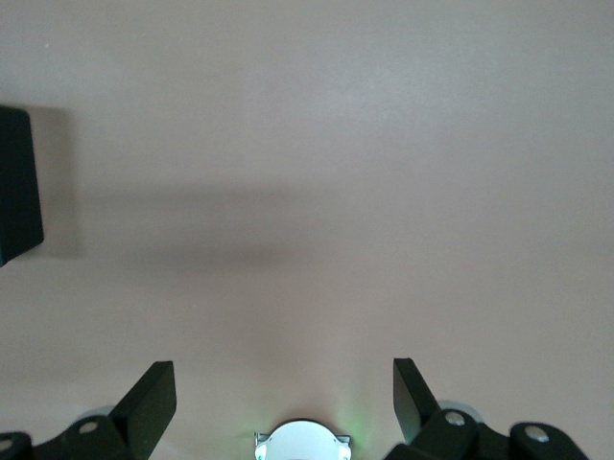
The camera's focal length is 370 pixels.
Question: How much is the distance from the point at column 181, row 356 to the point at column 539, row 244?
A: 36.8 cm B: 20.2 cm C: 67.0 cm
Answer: C

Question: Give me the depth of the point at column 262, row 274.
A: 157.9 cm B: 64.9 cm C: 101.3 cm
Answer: B

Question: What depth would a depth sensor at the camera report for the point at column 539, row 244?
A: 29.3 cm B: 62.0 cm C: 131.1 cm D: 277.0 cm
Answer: B

